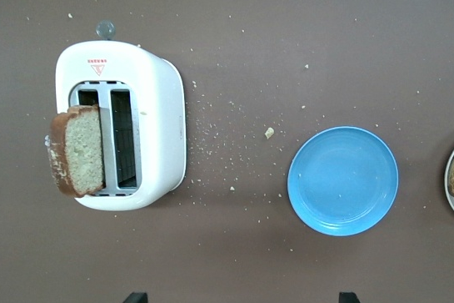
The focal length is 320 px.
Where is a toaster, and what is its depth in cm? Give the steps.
Location: (135, 86)
Opposite edges: (117, 41), (126, 210)
Size in pixels = √((126 − 117)² + (210 − 41)²) = 169 px
Physical size ≈ 21.7 cm
Depth = focal length × physical size ÷ size in pixels = 320 × 21.7 ÷ 169 = 41.1 cm
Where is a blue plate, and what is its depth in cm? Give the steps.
Location: (342, 174)
Opposite edges: (287, 181), (397, 181)
Size in pixels = 397 − 287 = 110 px
Physical size ≈ 19.8 cm
Depth = focal length × physical size ÷ size in pixels = 320 × 19.8 ÷ 110 = 57.6 cm
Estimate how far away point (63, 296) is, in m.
0.632
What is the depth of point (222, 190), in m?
0.598
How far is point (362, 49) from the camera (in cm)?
55.7
